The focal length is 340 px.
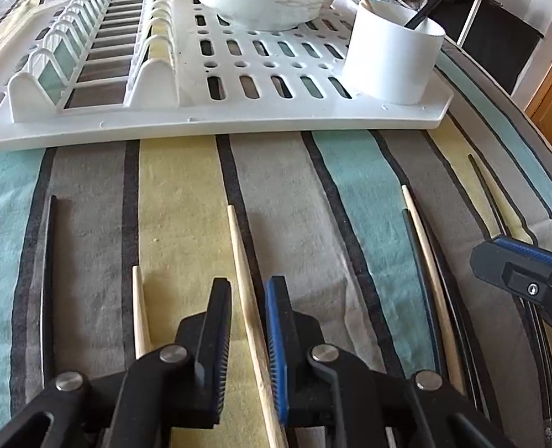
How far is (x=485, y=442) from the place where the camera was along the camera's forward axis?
0.048 meters

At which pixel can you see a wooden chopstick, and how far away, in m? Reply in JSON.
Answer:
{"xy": [246, 279], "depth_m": 0.141}

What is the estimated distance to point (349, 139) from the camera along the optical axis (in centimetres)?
20.8

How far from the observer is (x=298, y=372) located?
7.6 centimetres

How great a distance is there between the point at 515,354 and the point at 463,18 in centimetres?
155.0

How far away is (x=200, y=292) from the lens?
0.134 metres

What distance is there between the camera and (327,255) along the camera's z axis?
0.512 feet

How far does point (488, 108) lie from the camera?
0.294 metres

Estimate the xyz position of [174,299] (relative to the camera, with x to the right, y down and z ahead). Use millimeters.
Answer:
(-40, 31, 130)

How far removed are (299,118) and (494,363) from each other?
0.564ft

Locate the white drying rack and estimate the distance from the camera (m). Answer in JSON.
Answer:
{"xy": [163, 119], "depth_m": 0.170}

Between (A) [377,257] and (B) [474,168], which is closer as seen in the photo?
(A) [377,257]

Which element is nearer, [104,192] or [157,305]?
[157,305]

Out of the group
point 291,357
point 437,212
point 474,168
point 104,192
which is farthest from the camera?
point 474,168

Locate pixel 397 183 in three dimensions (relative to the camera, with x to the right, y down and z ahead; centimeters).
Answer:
(7.3, -2.3, 19.3)

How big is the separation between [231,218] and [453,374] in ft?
0.421

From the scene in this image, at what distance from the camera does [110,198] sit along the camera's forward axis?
150mm

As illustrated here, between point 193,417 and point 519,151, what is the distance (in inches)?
13.29

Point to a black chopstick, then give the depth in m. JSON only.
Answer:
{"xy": [48, 279], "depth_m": 0.120}

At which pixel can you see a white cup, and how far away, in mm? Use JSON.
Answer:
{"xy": [393, 55], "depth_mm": 196}

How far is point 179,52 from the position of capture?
22.7 centimetres
